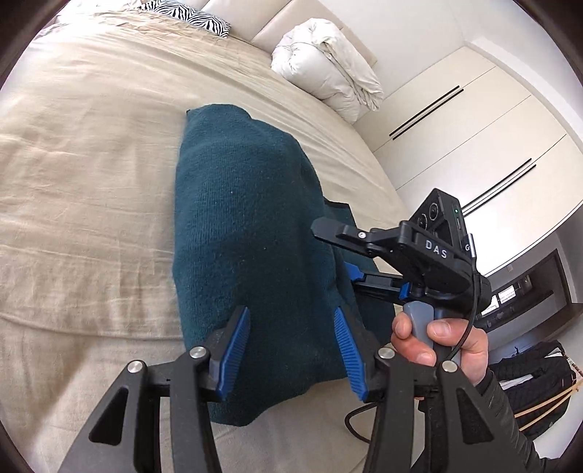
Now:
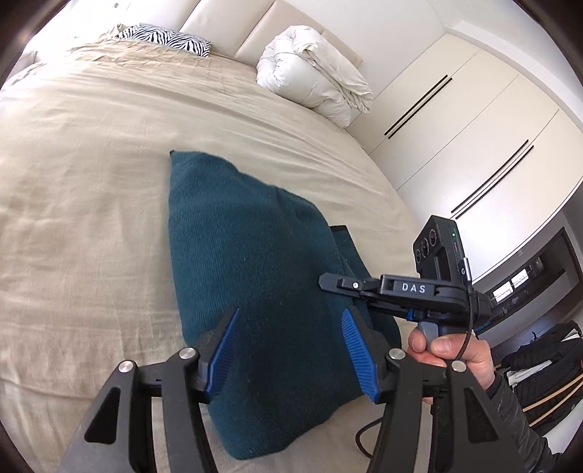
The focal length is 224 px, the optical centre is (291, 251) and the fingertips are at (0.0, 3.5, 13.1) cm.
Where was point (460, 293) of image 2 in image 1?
[467, 268]
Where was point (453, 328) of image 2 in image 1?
[450, 311]
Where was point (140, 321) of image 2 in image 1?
[142, 257]
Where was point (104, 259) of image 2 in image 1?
[114, 194]
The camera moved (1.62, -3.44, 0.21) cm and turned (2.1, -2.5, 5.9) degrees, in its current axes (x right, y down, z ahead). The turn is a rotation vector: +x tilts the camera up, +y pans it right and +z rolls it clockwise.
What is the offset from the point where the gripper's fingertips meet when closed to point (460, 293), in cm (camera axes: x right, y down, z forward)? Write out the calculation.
Same point in image 1: (467, 268)
Lens distortion: too large to triangulate
Depth by eye ≈ 15.5 cm
Right of the camera ≈ 15.0 cm
Down from the camera ≈ 3.7 cm
From the fingertips = (right, down, depth) - fingertips = (15.0, 3.7, 15.5) - (0.0, 3.5, 13.1) = (15.0, 0.2, 2.4) cm
Between the fingers? no
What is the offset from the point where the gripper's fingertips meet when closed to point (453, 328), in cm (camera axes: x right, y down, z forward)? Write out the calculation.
Same point in image 1: (450, 311)
Lens distortion: too large to triangulate
Depth by eye ≈ 18.1 cm
Right of the camera ≈ 17.1 cm
Down from the camera ≈ 8.0 cm
From the fingertips = (right, down, depth) - fingertips = (17.1, 8.0, 18.1) - (0.0, 3.5, 13.1) = (17.1, 4.5, 5.0) cm
Between the fingers? no
